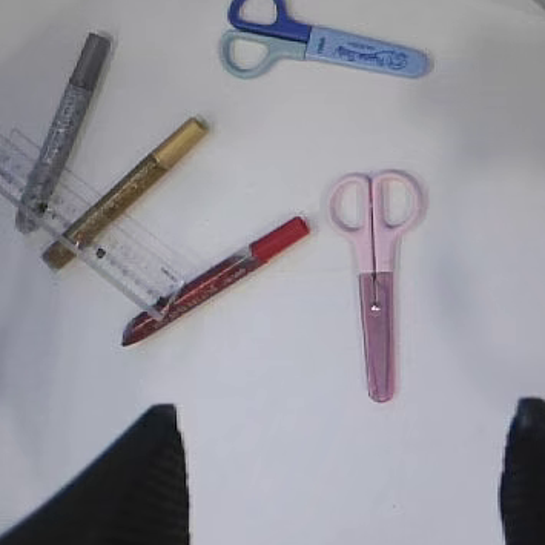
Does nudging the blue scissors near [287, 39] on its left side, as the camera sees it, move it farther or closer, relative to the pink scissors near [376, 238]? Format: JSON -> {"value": "closer"}
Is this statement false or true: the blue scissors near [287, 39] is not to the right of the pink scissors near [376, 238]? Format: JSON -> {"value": "true"}
